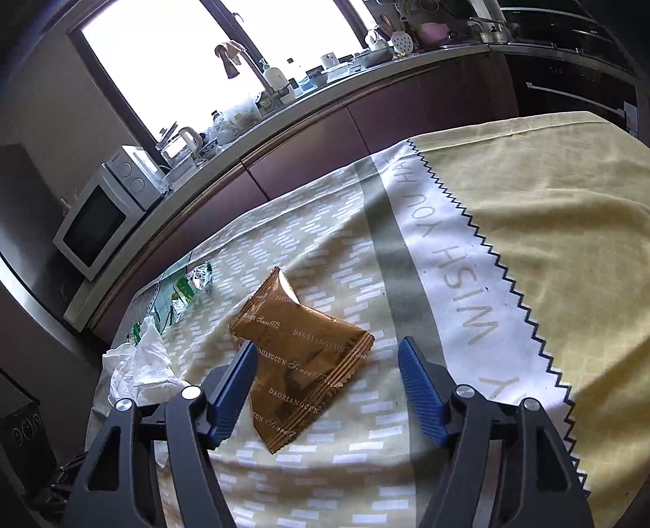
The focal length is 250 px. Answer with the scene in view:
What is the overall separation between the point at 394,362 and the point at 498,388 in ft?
0.185

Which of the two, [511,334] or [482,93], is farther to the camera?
[482,93]

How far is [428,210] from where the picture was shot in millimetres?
181

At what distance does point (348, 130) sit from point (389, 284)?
66.5 centimetres

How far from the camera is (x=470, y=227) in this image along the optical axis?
0.489 ft

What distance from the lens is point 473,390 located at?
7.1 cm

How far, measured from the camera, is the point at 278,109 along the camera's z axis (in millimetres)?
911

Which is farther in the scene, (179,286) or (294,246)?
(179,286)

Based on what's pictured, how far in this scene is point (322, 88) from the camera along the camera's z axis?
2.951 feet

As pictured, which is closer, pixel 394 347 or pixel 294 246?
pixel 394 347

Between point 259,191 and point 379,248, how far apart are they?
54.5cm

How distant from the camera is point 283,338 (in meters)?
0.147

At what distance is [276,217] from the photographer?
0.957 feet

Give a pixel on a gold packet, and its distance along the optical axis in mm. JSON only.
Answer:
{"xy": [301, 366], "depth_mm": 135}

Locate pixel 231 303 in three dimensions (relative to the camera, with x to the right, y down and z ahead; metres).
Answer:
(-0.092, 0.022, 0.228)

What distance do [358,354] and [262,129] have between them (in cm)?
62.4

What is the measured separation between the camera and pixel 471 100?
0.769m

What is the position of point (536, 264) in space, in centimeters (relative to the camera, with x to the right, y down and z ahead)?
(12.4, -1.0, 10.9)
